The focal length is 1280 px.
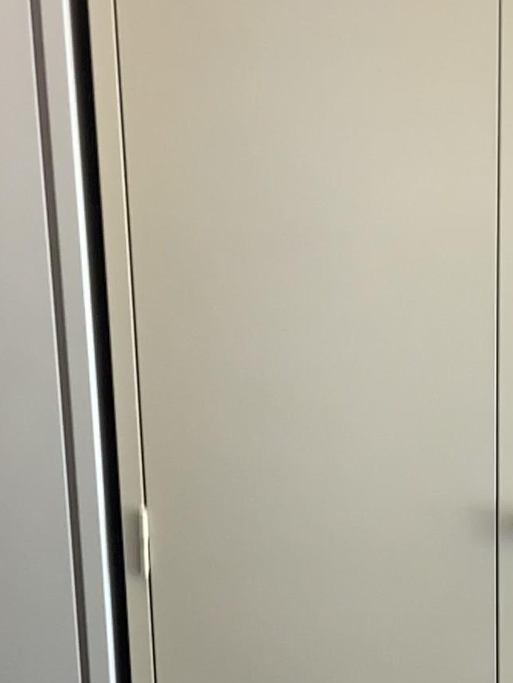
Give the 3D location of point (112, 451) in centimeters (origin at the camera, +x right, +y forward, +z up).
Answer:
(-19, 166, -14)

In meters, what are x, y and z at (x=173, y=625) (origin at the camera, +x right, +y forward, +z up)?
(-0.11, 1.69, -0.38)

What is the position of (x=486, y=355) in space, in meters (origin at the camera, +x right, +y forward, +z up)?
(0.30, 1.66, -0.02)

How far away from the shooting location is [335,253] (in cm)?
164

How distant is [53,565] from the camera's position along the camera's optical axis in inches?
64.6

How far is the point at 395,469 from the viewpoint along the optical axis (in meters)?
1.68

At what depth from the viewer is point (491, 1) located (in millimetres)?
1607

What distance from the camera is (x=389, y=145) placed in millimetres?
1626

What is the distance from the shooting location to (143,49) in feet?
5.24

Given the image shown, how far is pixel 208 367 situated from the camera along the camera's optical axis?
165 centimetres

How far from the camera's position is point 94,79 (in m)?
1.60

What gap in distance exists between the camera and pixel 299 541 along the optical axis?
1681 millimetres
